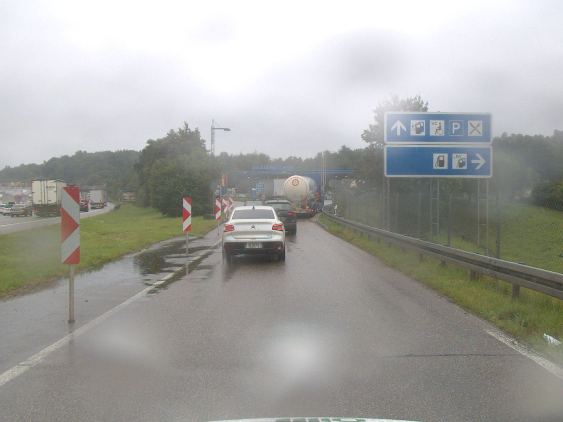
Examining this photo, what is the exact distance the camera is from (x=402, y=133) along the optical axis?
76.7 feet

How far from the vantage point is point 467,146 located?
76.9 feet

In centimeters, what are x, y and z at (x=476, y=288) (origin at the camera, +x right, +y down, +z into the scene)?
(351, 133, 1015)

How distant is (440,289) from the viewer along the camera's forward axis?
1084 cm

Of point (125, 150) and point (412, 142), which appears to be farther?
point (412, 142)

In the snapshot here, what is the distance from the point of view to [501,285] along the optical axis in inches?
404

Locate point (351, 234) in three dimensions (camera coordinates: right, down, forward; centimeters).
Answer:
(323, 103, 2620)

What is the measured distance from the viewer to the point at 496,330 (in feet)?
22.9

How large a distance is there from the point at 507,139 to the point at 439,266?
12113 millimetres

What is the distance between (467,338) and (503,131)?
1855 centimetres

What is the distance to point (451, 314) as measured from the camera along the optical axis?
322 inches

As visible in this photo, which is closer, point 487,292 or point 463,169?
point 487,292

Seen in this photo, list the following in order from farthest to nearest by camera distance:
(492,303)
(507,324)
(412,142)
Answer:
(412,142)
(492,303)
(507,324)

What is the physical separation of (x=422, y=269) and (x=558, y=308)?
192 inches

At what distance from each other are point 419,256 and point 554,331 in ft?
28.2

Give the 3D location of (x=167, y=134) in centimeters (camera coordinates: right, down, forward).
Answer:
(-1600, -1018, 7978)

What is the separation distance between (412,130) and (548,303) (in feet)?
51.7

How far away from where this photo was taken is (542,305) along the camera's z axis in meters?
8.48

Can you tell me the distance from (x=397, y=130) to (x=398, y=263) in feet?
31.9

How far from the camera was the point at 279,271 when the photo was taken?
14.8m

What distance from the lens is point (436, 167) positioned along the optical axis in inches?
923

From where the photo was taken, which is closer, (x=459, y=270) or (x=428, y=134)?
(x=459, y=270)

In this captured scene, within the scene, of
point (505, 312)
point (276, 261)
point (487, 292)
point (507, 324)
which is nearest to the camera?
point (507, 324)
